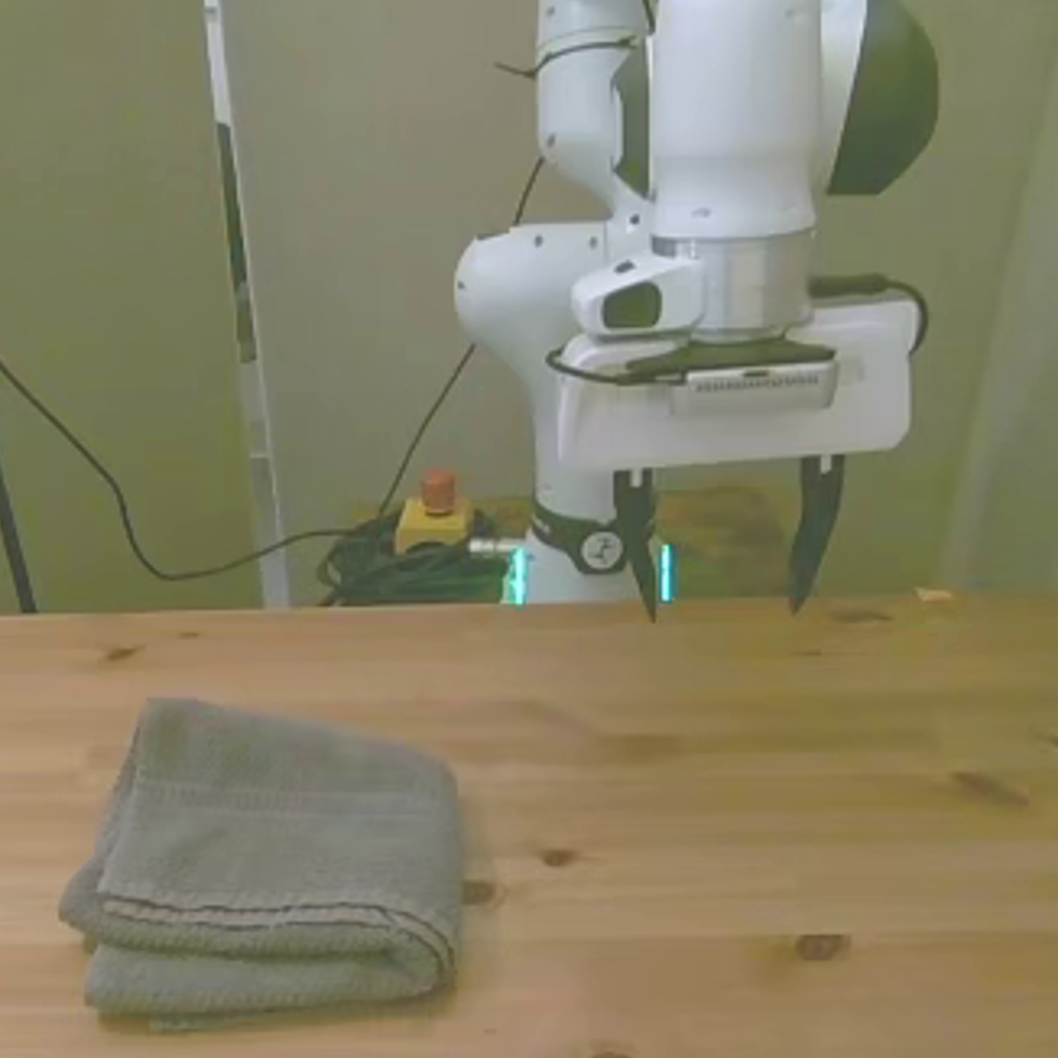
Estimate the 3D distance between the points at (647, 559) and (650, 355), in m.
0.13
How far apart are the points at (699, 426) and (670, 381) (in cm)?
3.1
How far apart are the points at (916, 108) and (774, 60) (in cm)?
13.5
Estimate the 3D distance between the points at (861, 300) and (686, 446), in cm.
12.0
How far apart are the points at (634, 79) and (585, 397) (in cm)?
16.8
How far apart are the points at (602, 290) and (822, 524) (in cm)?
19.0
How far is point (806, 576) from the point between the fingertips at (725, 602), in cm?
5.0
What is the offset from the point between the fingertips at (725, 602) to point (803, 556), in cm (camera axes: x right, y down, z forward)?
3.9, -2.5, -2.7
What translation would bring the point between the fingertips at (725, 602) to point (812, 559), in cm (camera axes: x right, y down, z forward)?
4.5, -2.3, -2.6
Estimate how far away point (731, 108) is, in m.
0.62
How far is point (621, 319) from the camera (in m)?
0.68
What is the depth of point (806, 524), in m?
0.75
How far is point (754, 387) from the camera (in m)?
0.71
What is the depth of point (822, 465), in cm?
73.4
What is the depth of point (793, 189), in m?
0.65
